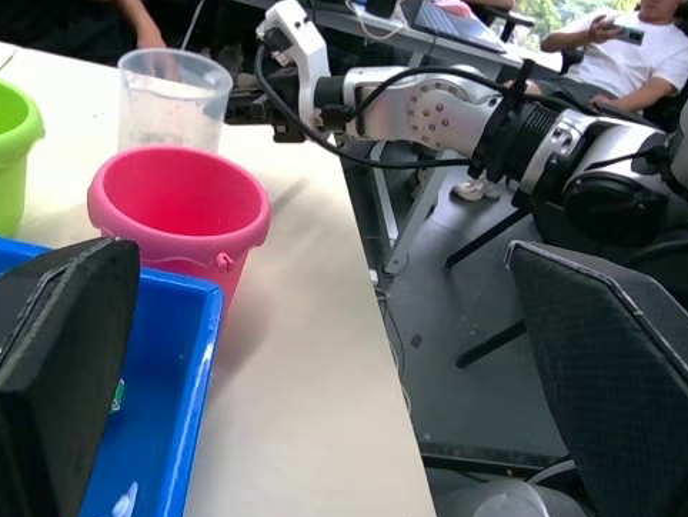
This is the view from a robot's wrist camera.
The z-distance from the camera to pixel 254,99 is 44.7 cm.
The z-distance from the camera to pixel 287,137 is 47.7 cm.
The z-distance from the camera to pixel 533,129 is 39.3 cm.
